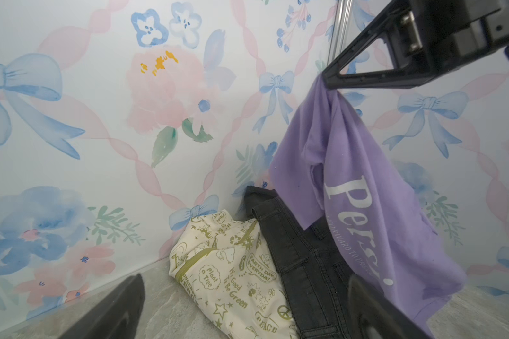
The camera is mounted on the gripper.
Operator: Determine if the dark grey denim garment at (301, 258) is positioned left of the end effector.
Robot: no
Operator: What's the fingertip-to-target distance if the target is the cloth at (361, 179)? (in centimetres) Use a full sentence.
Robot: The straight-line distance between the gripper tips and the cloth at (361, 179) is 14.5 cm.
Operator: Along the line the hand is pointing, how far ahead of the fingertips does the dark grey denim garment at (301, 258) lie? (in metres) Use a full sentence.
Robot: The approach-axis offset between the TCP and the dark grey denim garment at (301, 258) is 0.260 m.
